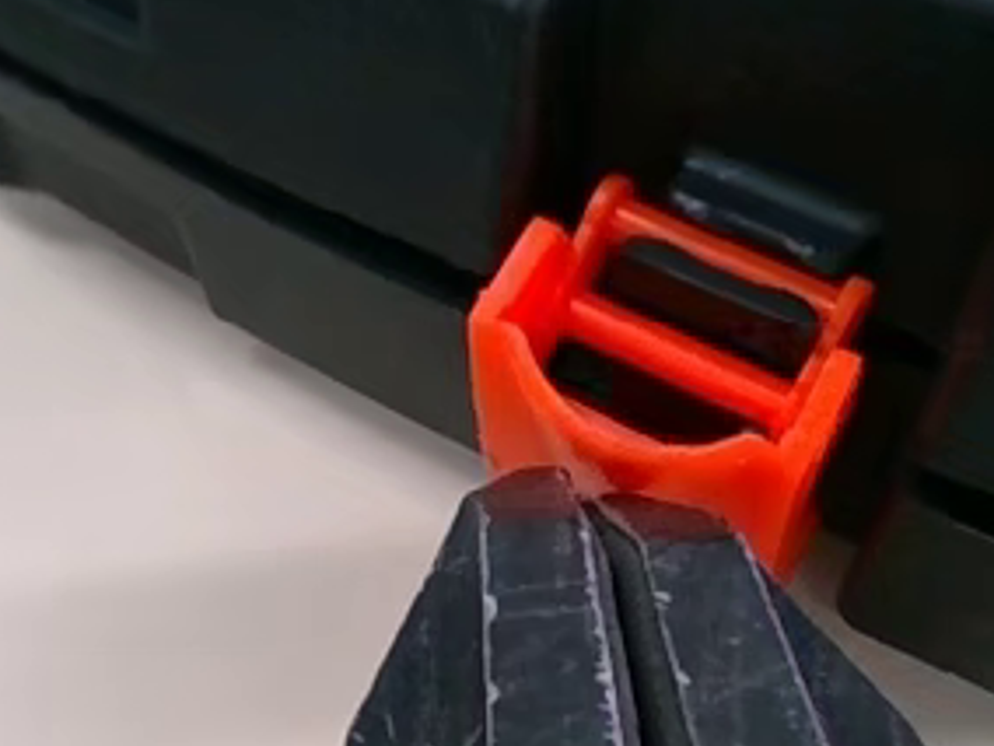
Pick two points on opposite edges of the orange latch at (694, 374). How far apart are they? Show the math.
Physical size ~ 2.8 cm
Opposite edges: (476, 296), (842, 428)
Size in pixels = sqrt((842 - 476)**2 + (428 - 296)**2) = 389 px
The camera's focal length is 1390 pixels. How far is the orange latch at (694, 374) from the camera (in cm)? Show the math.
Depth = focal length * physical size / size in pixels = 1390 * 2.8 / 389 = 10.0 cm
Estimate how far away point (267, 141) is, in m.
0.121
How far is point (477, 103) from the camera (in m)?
0.105
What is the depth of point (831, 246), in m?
0.103
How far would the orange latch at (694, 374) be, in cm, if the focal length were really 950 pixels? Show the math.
Depth = focal length * physical size / size in pixels = 950 * 2.8 / 389 = 6.8 cm
